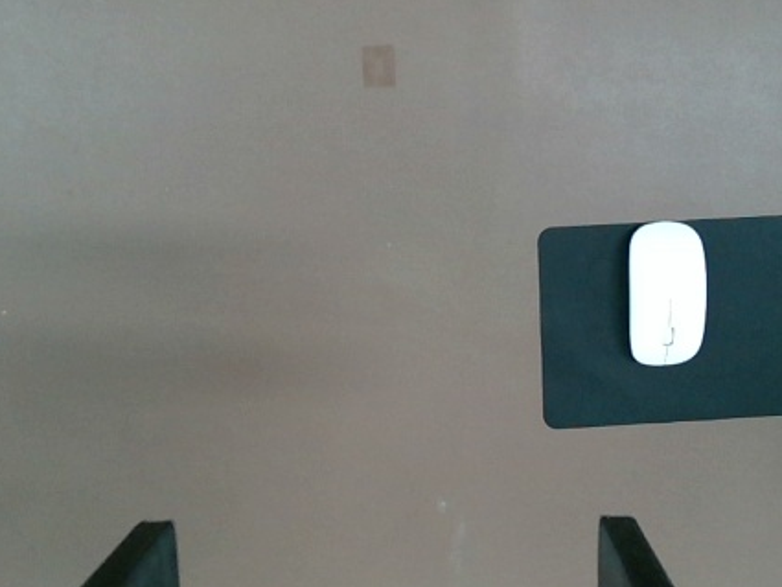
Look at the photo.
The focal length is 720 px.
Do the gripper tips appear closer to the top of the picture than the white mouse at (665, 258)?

no

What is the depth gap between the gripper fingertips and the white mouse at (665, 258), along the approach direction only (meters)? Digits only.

0.382

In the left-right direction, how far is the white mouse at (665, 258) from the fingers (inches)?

right: 7.2

